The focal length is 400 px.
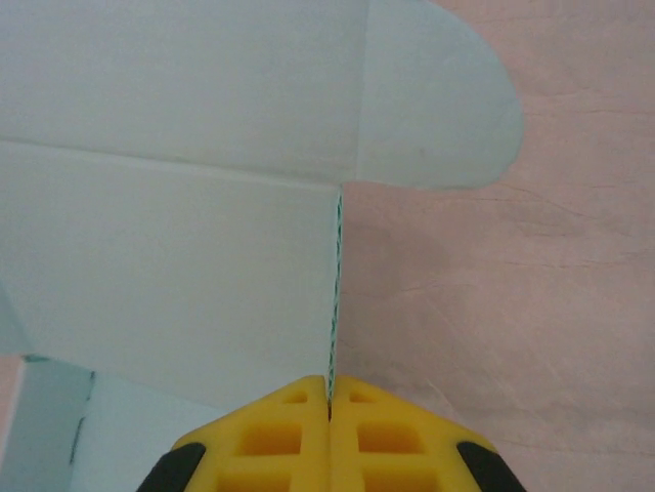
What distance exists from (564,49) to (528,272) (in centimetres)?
10.5

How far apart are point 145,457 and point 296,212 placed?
0.572 ft

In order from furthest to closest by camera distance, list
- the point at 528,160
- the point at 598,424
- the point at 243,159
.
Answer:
the point at 528,160 > the point at 598,424 > the point at 243,159

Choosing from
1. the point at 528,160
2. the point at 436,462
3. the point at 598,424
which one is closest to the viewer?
the point at 436,462

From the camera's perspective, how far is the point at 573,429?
0.163 meters

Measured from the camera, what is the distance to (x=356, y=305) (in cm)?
19.3

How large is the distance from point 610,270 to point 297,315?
0.448 ft

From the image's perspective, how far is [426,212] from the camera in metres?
0.191

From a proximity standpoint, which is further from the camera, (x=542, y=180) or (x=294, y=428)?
(x=542, y=180)

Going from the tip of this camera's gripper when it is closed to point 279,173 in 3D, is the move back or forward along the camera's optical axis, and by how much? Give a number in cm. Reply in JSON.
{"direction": "forward", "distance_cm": 1.7}

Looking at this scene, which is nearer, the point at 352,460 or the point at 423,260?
the point at 352,460

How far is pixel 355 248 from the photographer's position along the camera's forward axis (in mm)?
197

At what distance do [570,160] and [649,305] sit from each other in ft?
0.224

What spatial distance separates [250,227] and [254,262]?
0.012 metres

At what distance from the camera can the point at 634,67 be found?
0.579ft

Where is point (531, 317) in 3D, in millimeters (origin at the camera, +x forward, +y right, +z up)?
(173, 91, -30)

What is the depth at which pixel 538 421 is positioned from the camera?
6.57 inches

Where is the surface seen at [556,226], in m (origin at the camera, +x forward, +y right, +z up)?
(0.176, 0.103, 0.009)

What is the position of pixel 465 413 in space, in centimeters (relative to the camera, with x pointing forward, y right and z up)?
(17.5, 6.2, -7.2)

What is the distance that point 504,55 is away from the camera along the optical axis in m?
0.191

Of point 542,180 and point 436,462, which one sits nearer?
point 436,462

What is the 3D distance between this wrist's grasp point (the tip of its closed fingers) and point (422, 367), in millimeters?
101

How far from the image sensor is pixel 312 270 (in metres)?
0.118

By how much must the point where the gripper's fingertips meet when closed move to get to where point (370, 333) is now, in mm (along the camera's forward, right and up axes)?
(97, 21, -5)

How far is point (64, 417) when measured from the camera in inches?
8.21

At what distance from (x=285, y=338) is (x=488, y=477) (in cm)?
8.4

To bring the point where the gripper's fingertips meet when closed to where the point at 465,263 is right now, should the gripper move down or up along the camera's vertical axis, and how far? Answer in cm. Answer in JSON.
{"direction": "up", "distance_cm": 2.8}
